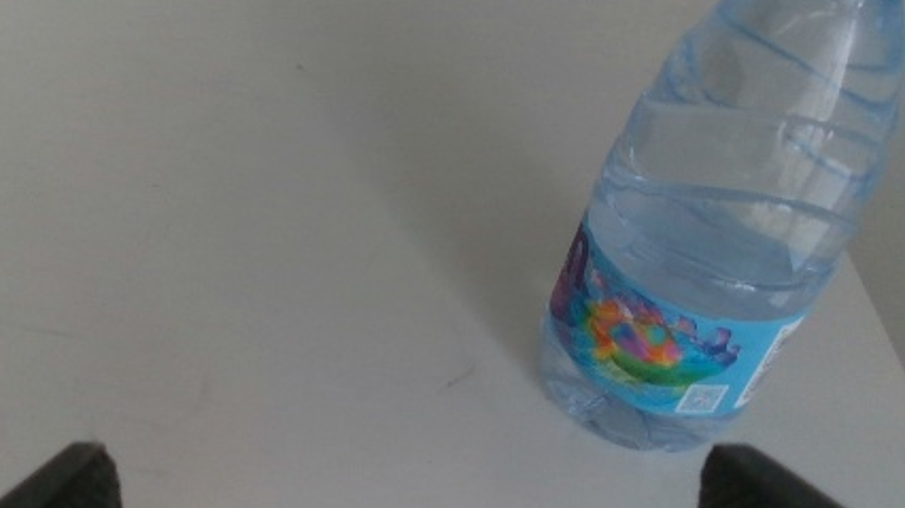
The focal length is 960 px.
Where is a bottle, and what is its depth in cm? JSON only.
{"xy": [742, 166], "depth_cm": 22.9}
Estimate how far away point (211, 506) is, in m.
0.252
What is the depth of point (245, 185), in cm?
35.3
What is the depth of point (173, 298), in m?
0.305
